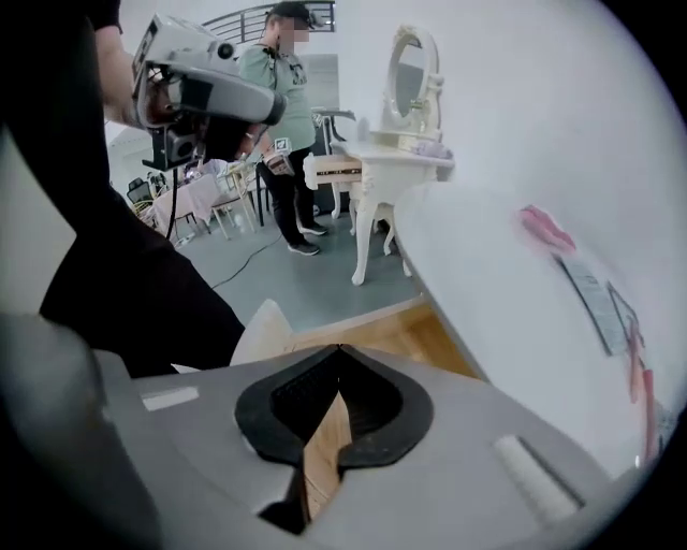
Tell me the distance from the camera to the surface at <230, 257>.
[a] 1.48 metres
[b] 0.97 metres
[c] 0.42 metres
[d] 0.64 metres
a
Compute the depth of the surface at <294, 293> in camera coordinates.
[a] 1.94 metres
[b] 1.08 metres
b
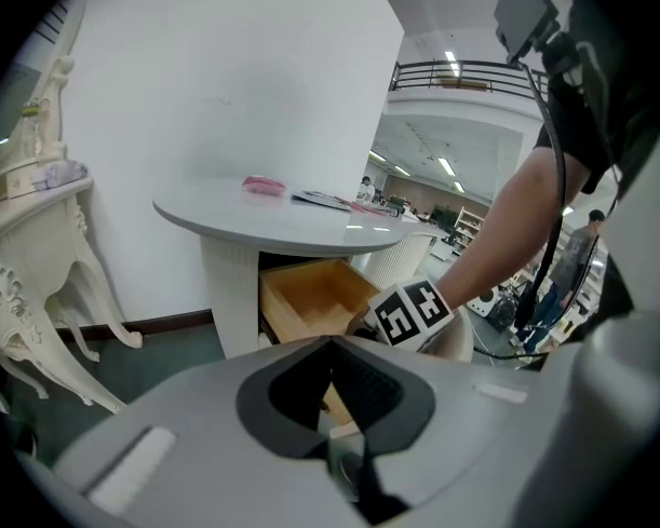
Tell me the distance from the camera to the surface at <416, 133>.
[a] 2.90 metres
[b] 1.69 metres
a
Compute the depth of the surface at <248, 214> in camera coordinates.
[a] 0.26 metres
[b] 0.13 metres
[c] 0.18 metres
c
